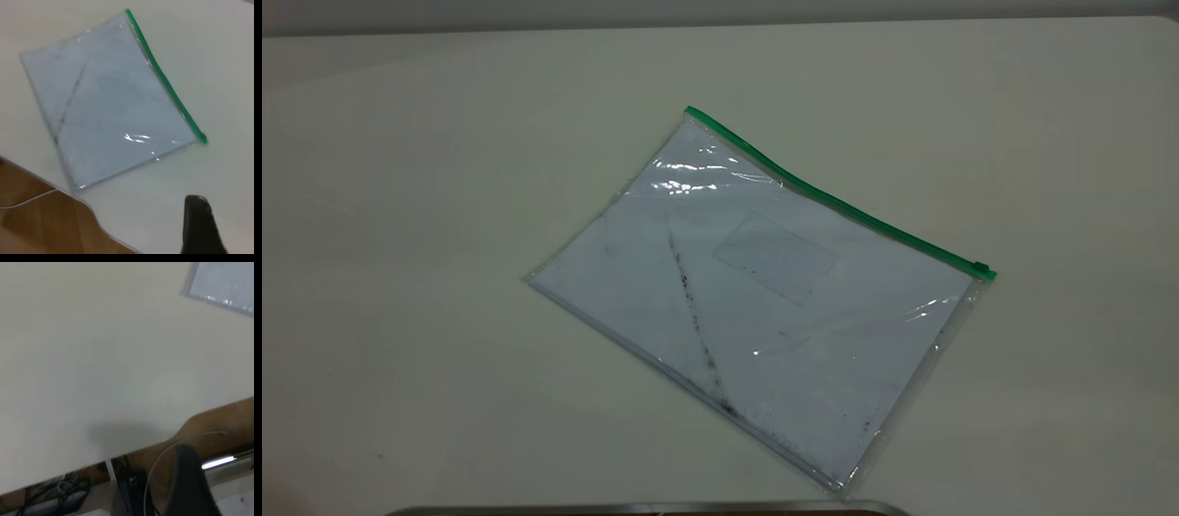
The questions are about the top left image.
Which one's further back, the surface at (40, 238) or the surface at (8, 120)?
=> Looks like the surface at (40, 238).
Next, the distance between the surface at (109, 115) and the bag @ (108, 101).
=> About 3.0 centimeters apart.
What's the camera depth reading for the bag @ (108, 101)?
=> It's 57.8 centimeters away.
